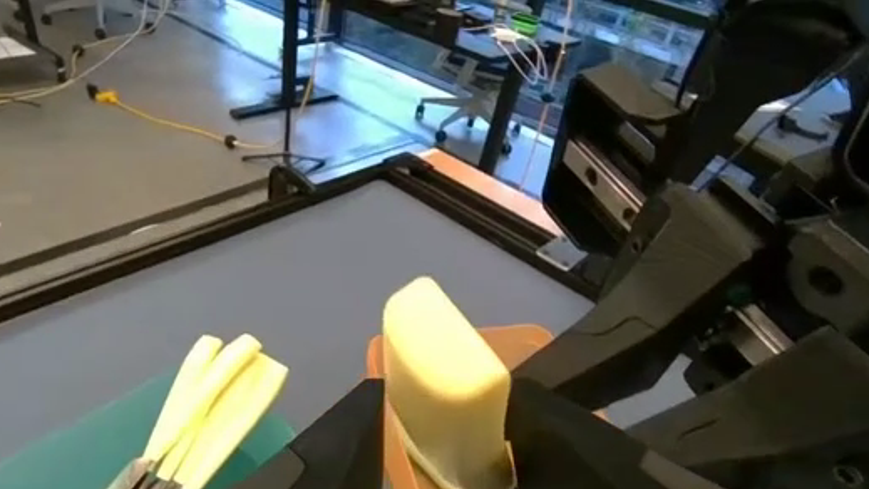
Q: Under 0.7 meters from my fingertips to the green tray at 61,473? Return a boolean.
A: True
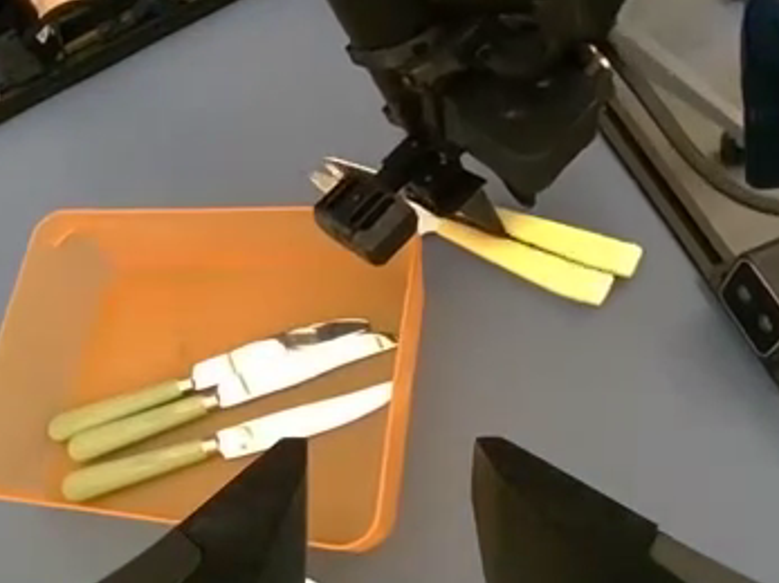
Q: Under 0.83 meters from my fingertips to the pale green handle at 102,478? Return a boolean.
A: True
